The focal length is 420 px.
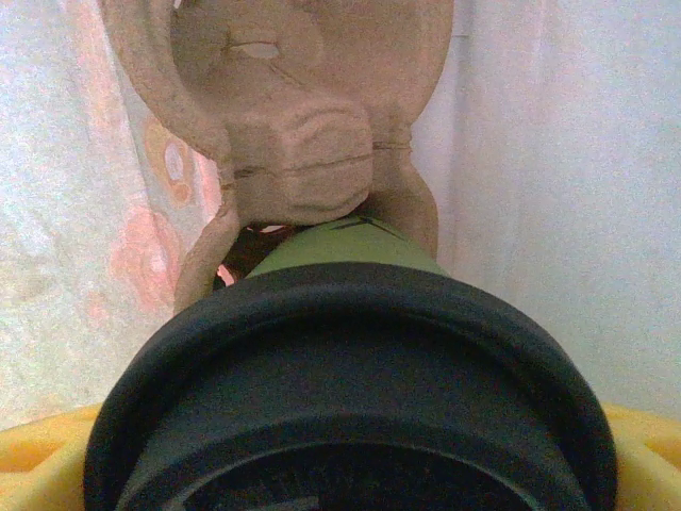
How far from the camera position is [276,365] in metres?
0.061

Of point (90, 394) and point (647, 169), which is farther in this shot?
point (90, 394)

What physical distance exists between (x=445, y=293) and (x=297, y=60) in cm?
10.0

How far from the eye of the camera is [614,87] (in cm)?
15.7

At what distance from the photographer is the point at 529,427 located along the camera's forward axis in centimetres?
6.1

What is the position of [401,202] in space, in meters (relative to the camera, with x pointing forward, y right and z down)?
(0.143, 0.020, -0.020)

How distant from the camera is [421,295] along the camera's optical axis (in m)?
0.064

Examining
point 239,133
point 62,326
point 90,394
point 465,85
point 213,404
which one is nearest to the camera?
point 213,404

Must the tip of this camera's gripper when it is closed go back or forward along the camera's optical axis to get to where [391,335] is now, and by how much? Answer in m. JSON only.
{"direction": "back", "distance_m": 0.028}

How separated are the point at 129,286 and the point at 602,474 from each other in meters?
0.205

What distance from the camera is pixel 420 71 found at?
0.420ft

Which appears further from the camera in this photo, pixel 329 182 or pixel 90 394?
pixel 90 394

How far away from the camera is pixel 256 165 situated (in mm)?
114

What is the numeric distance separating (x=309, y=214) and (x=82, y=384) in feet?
0.659

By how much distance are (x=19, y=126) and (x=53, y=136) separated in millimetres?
14

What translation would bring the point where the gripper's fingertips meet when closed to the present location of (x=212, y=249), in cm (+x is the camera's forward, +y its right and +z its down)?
(2.1, -3.7, -3.7)

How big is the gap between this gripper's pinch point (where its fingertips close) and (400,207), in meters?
0.076

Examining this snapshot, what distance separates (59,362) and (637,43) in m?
0.311

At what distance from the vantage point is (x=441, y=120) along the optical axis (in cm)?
16.5

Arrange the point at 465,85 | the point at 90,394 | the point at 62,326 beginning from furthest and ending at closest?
1. the point at 90,394
2. the point at 62,326
3. the point at 465,85

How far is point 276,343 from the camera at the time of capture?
6.5 cm

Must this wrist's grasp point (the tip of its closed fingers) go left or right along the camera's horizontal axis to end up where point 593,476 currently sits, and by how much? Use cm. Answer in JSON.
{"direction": "right", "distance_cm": 4.1}

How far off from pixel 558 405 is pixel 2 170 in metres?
0.227

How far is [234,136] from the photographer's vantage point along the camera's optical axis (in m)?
0.110

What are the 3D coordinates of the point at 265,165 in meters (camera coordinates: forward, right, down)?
(0.115, -0.021, -0.026)

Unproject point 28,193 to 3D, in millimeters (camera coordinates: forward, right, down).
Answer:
(187, -142, -30)

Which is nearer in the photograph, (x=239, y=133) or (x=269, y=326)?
(x=269, y=326)
